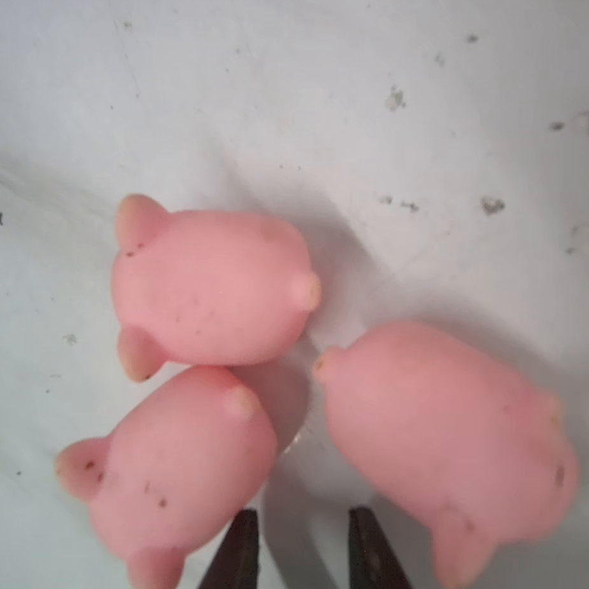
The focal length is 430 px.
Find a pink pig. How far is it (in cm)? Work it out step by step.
Pixel: (165, 478)
Endpoints: (98, 536), (267, 417)
Apparent size = √((267 − 98)² + (536 − 417)²) = 207 px
Actual size ≈ 4.0 cm
Distance = focal length × actual size / apparent size = 430 × 4.0 / 207 = 8.3 cm
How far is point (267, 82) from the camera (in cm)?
10.0
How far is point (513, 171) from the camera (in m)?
0.09
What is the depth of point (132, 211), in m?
0.08
